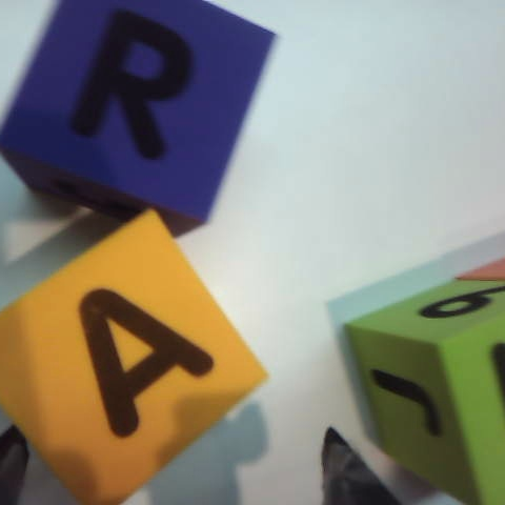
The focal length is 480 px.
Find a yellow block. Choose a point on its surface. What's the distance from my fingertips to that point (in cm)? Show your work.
Where the fingertips would meet: at (172, 445), depth ~ 9.5 cm
Yellow block: at (113, 357), depth ~ 9.5 cm
Ahead = object depth - fingertip depth = 9.5 - 9.5 = 0.0 cm
Right of the fingertips ~ -1.2 cm
Down from the fingertips ~ -1.7 cm
Straight-line distance = sqrt(ahead**2 + right**2 + down**2) = sqrt(0.0**2 + (-1.2)**2 + (-1.7)**2) = 2.1 cm
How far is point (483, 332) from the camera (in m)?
0.126
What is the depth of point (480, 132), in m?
0.187
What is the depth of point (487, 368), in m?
0.125
